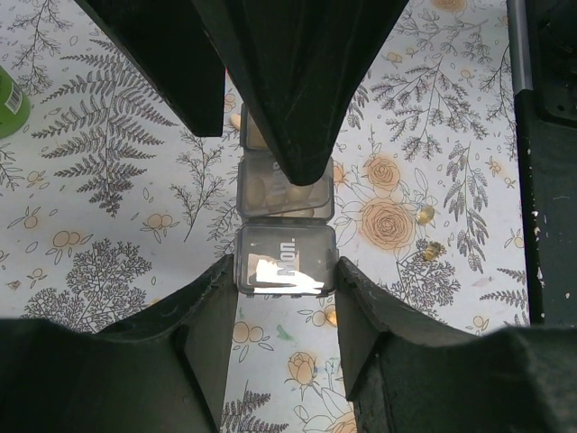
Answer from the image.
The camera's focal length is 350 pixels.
Query: Which object lies further away from the lens, the spot at (420,141) or the spot at (312,273)? Answer in JSON.
Result: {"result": "spot at (420,141)"}
Query: What is the Euclidean distance between the spot at (312,273) and the spot at (461,345)? In cm, please. Answer in JSON.
Result: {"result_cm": 9.3}
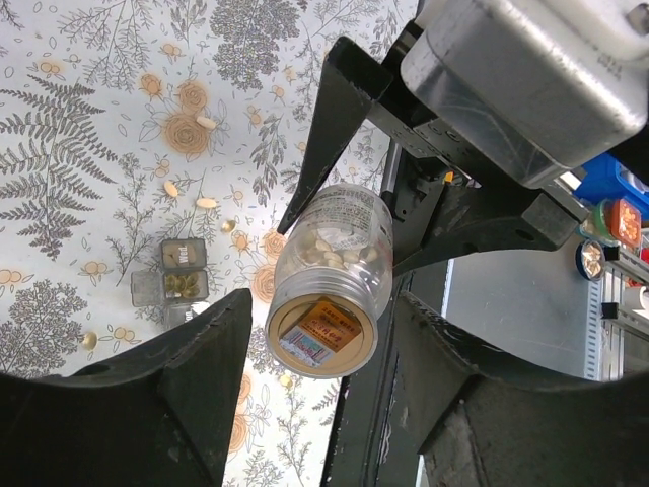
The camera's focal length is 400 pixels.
Query: Which object lies further away from the lens, the spot at (606,288) or the spot at (338,432)? Answer in JSON.
Result: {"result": "spot at (606,288)"}
Query: What is the Euclidean distance between the spot at (457,241) and the spot at (12,320)? In cm, please. Answer in JSON.
Result: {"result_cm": 33.6}
